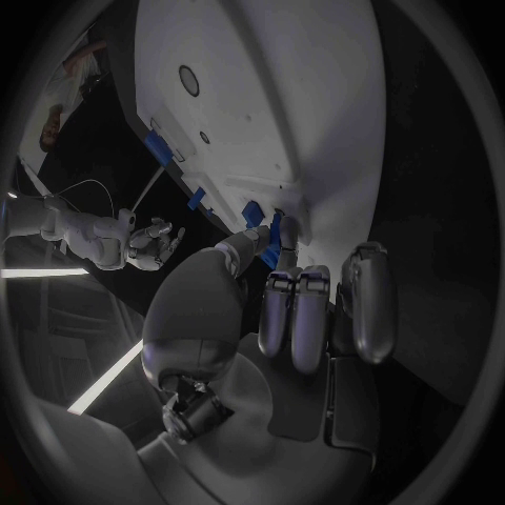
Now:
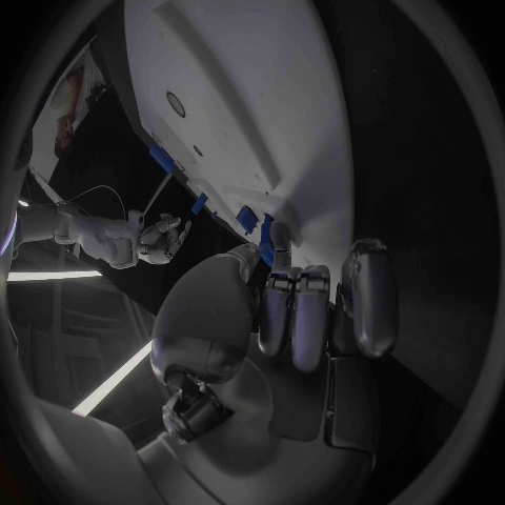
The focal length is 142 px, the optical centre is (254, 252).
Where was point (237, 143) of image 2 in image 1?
[261, 128]
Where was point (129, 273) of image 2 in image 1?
[117, 271]
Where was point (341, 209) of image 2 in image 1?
[362, 207]
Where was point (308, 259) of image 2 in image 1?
[313, 258]
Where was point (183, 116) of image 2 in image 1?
[196, 95]
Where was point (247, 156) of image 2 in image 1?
[272, 143]
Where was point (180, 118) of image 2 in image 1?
[191, 98]
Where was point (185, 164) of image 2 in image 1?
[185, 154]
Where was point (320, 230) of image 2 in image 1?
[334, 228]
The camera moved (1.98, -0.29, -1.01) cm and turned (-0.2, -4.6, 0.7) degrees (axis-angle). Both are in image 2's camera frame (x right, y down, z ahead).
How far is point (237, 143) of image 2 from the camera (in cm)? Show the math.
Same point in image 1: (261, 128)
Lens distortion: too large to triangulate
Depth ≈ 7.9 cm
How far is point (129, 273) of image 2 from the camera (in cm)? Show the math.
Same point in image 1: (117, 271)
Lens distortion: too large to triangulate
Depth ≈ 107.6 cm
